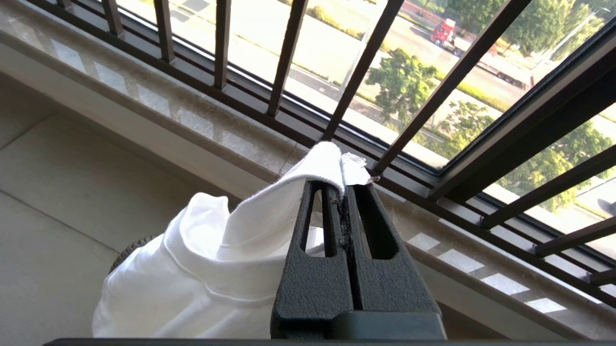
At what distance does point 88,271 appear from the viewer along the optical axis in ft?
2.403

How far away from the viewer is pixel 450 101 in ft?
1.748

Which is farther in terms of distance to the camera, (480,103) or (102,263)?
(102,263)

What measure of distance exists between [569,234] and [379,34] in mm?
552

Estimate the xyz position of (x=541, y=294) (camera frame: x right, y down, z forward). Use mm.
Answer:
(521, 276, 695)

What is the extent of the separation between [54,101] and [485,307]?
50.22 inches

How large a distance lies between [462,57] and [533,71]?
0.112 m

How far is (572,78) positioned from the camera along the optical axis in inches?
16.13

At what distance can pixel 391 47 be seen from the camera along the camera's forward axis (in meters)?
0.498

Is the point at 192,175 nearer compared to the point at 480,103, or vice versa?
the point at 480,103

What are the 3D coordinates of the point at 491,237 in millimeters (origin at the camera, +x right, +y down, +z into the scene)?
(391, 140, 668)

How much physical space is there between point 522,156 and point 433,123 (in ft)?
0.514

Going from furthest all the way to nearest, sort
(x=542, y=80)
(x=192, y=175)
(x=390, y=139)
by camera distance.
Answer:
(x=192, y=175)
(x=390, y=139)
(x=542, y=80)

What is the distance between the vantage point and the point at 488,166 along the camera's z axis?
569 mm

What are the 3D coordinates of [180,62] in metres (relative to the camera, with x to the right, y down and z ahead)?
(-0.286, -0.245, 0.684)

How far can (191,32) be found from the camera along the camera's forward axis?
65.4cm

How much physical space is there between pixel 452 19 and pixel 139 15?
668 millimetres

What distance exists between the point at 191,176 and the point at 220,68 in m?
0.361

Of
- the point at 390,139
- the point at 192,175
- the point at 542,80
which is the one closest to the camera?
the point at 542,80

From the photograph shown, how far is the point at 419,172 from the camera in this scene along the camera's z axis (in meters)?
0.685

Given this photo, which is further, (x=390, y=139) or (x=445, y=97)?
(x=390, y=139)

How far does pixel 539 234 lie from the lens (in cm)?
66.7

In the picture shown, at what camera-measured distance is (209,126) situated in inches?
27.26
